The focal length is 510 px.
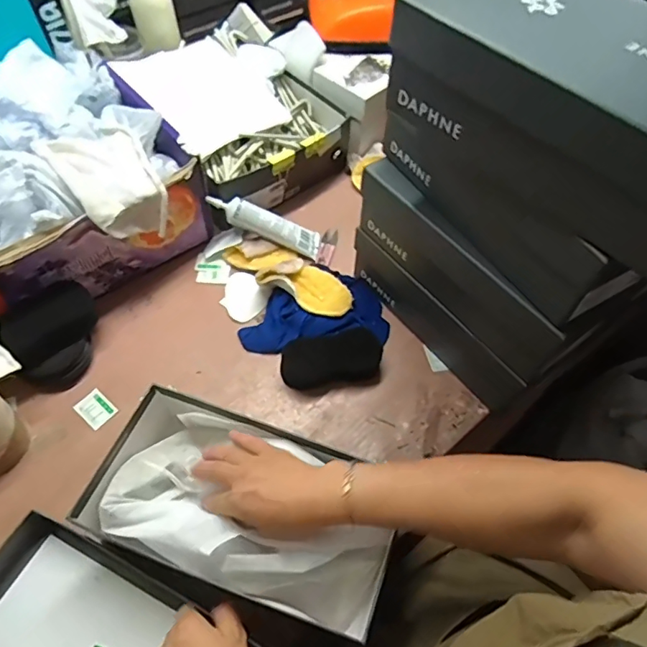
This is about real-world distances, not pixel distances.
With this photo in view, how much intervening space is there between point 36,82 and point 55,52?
0.071m

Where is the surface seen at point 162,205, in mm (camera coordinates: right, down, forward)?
(-200, -146, 651)

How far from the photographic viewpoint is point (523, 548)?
1.209 feet

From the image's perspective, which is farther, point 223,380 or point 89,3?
point 89,3

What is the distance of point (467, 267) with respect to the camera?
0.535m

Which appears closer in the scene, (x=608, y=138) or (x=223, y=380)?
(x=608, y=138)

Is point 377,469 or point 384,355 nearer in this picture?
point 377,469

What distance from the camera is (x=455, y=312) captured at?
594 millimetres

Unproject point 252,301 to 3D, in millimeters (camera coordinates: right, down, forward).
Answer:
(-99, -29, 721)

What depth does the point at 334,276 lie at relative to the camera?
0.726 m

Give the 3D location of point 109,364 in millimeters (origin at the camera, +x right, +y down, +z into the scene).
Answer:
(-275, 54, 658)

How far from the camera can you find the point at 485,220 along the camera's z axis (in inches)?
19.81

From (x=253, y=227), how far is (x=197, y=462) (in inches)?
13.84

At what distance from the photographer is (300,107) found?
87.5cm

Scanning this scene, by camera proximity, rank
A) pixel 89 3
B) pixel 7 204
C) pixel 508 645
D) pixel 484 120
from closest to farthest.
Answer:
pixel 508 645 → pixel 484 120 → pixel 7 204 → pixel 89 3

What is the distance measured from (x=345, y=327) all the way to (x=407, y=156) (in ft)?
0.756

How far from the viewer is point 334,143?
0.842m

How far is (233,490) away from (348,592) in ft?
0.516

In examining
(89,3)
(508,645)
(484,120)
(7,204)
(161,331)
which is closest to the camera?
(508,645)

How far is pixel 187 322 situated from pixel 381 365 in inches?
10.70

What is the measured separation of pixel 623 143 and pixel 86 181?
1.791 ft

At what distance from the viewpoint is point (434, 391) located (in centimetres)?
64.8

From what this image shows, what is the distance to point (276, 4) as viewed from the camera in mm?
1131
